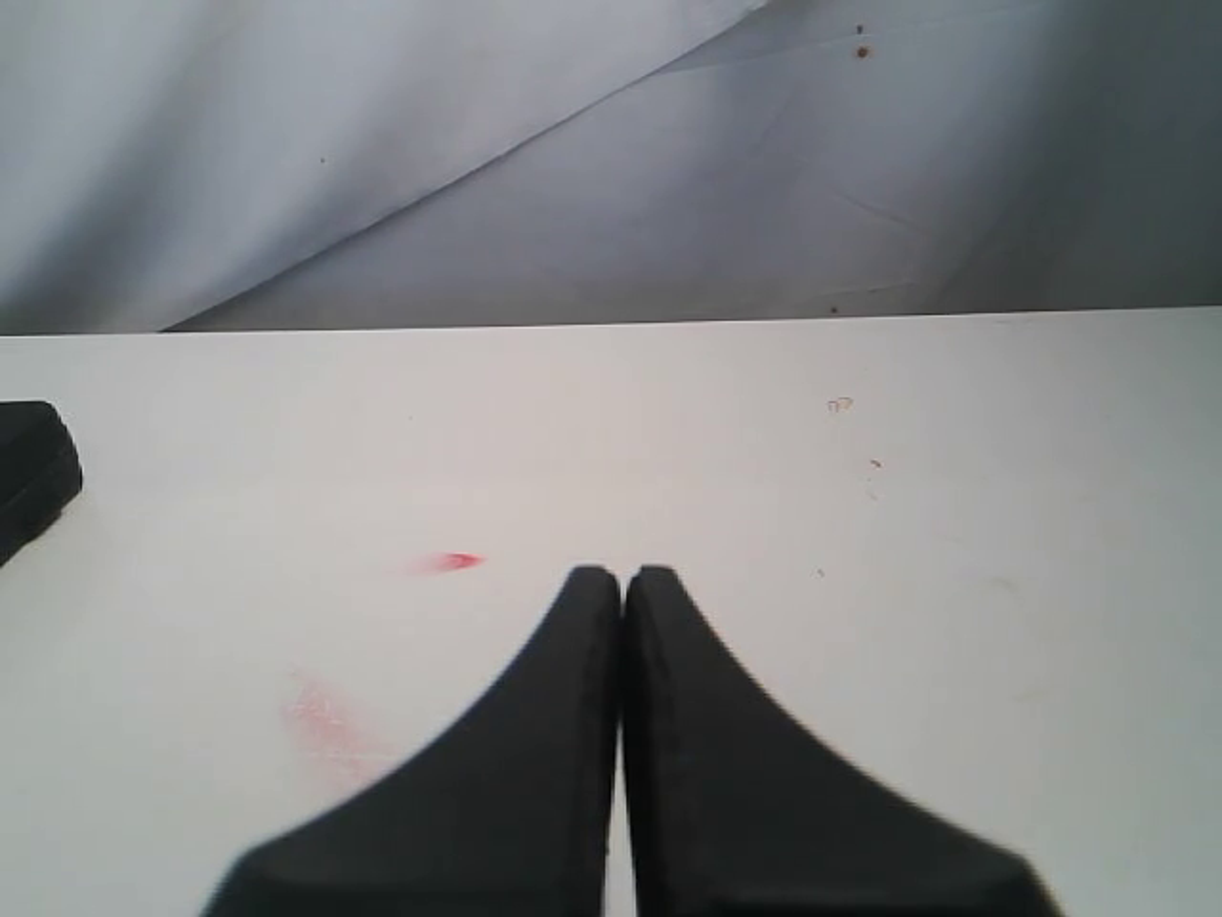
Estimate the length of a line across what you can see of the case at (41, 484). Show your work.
Real size ≈ 7.0 cm
Opposite edges: (41, 402), (41, 533)
Apparent size = 533 − 402 = 131 px
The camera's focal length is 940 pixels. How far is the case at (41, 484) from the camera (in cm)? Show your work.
Distance from the camera = focal length × real size ÷ apparent size = 940 × 7.0 ÷ 131 = 50.2 cm
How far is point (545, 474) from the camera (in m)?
0.521
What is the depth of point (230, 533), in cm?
49.5
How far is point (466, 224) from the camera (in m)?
0.989
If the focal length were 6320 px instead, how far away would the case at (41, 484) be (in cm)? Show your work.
Distance from the camera = focal length × real size ÷ apparent size = 6320 × 7.0 ÷ 131 = 337.7 cm
